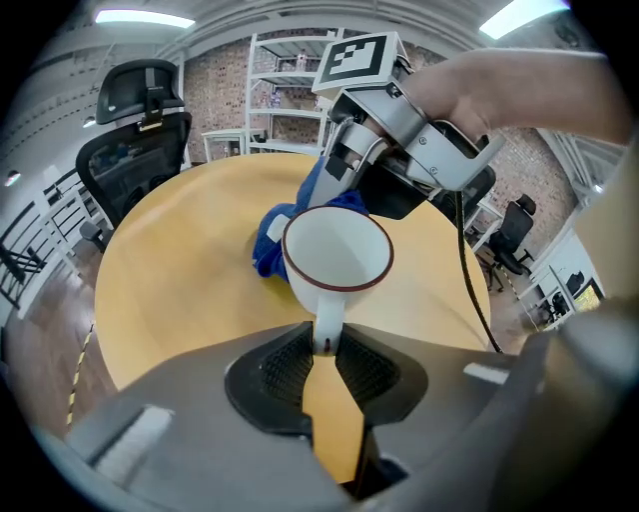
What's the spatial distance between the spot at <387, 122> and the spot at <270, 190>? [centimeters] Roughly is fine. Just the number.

32

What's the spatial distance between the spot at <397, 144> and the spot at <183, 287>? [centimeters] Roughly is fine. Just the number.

28

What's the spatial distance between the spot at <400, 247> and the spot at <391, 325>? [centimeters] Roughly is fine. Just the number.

16

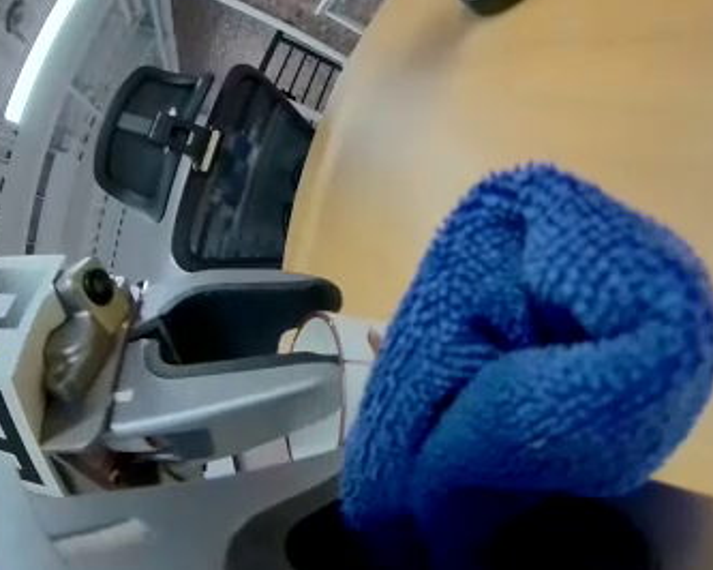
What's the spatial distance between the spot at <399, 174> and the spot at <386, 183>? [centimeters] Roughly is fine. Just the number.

2

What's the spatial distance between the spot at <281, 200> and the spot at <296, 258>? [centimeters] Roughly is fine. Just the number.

39

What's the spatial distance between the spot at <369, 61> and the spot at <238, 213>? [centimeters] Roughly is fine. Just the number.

47

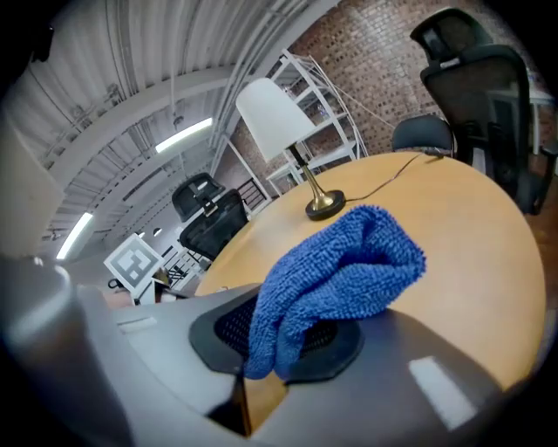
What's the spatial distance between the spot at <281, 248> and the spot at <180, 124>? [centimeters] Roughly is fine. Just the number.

337

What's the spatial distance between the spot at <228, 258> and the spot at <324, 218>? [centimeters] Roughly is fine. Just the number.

42

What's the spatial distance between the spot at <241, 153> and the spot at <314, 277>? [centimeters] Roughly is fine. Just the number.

412

